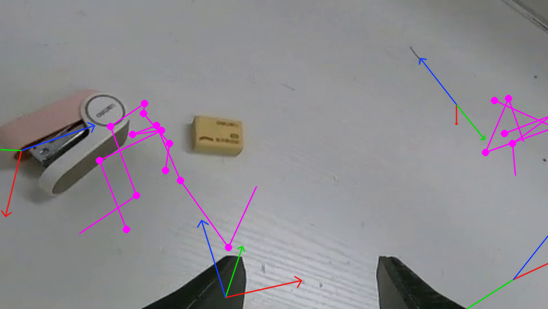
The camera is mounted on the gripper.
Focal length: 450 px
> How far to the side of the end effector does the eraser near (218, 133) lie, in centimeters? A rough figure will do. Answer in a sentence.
The left/right displacement of the eraser near (218, 133) relative to the tool tip is 7 cm left.
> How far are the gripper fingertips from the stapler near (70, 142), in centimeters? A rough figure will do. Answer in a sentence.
Measured at the fingertips, my distance to the stapler near (70, 142) is 18 cm.
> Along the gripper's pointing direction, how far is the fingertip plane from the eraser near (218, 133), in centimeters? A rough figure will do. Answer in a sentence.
In the gripper's forward direction, the gap from the tips to the eraser near (218, 133) measures 15 cm.
